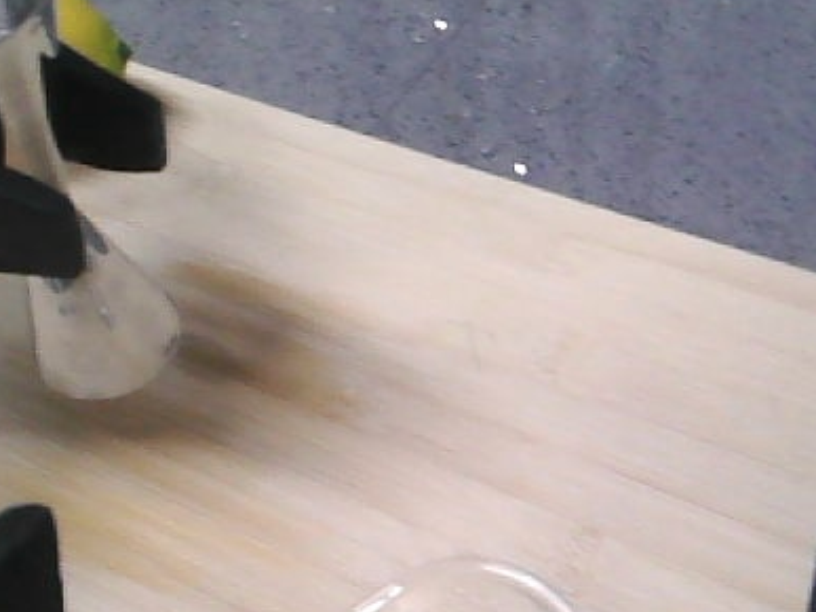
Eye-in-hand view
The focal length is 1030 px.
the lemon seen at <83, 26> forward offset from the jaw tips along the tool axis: 27.0 centimeters
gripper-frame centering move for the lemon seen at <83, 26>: 12.5 centimeters left; 3.2 centimeters up
